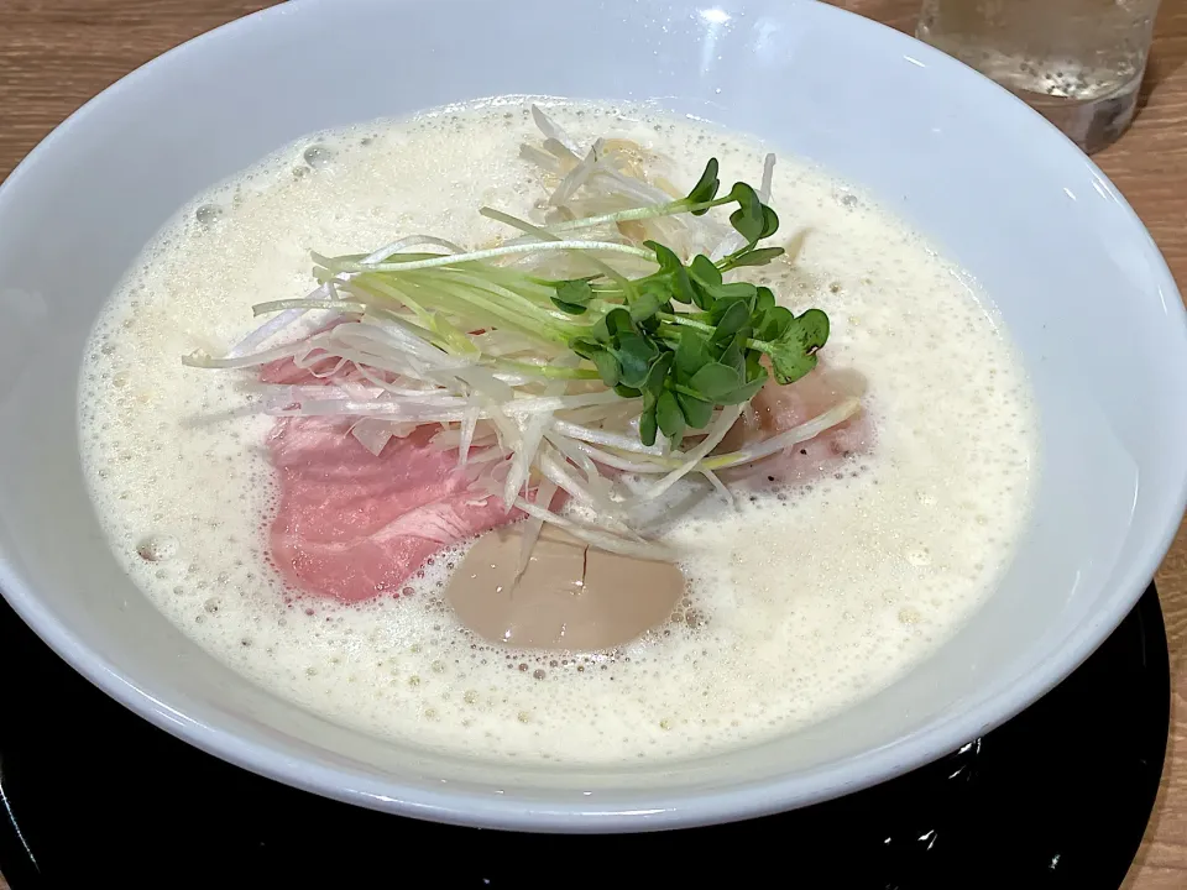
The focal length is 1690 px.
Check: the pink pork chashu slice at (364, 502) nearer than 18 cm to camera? no
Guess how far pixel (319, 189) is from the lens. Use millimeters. 370
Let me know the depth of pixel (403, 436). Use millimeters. 308
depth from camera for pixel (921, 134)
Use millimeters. 360
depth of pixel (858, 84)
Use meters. 0.367
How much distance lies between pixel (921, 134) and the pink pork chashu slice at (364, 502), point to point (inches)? 5.7
